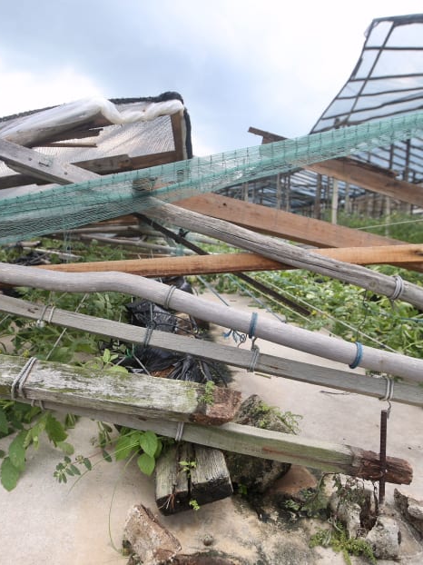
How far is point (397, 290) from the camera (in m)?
2.137
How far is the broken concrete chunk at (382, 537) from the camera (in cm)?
164.1
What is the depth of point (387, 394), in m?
2.191
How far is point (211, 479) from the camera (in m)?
1.739
